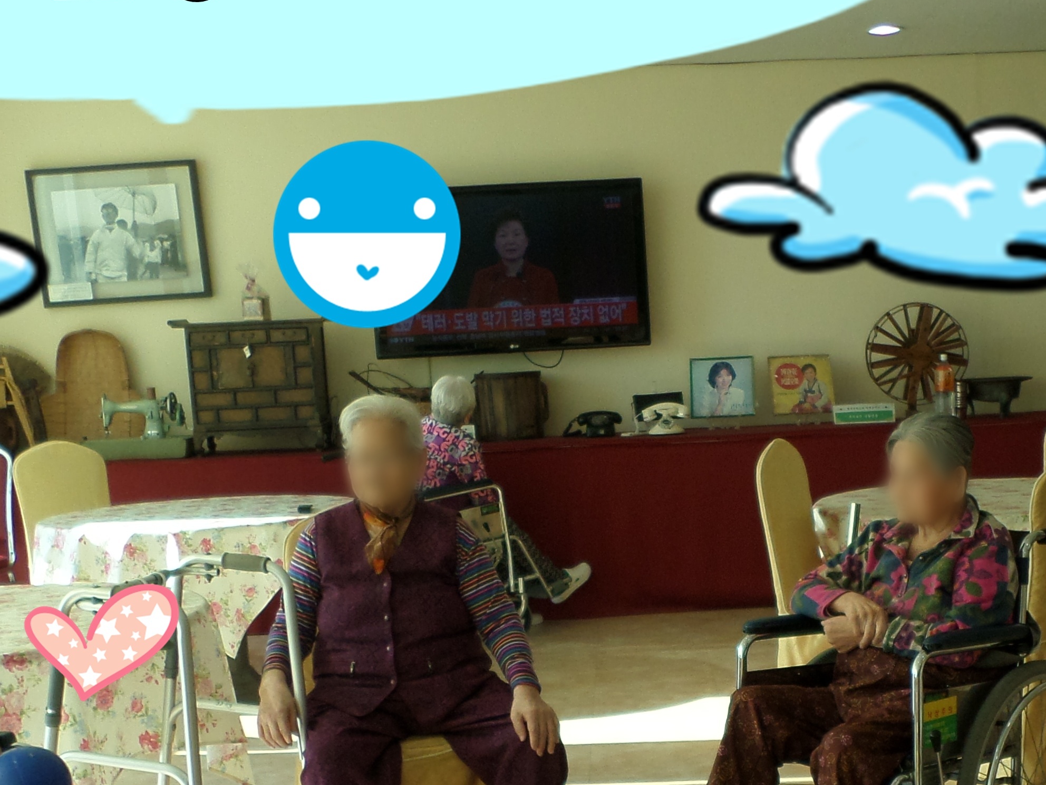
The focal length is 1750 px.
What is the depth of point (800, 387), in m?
8.738
